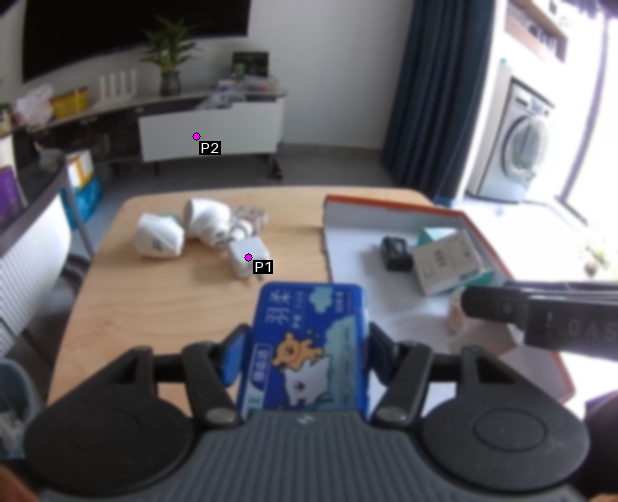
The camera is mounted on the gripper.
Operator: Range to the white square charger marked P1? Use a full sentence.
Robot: Measured from the camera, the white square charger marked P1 is 30.3 cm away.
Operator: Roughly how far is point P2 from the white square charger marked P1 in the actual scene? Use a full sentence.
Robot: The segment joining point P2 and the white square charger marked P1 has a length of 100.1 cm.
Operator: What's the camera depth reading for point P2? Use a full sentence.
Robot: The z-distance from the camera to point P2 is 105.0 cm.
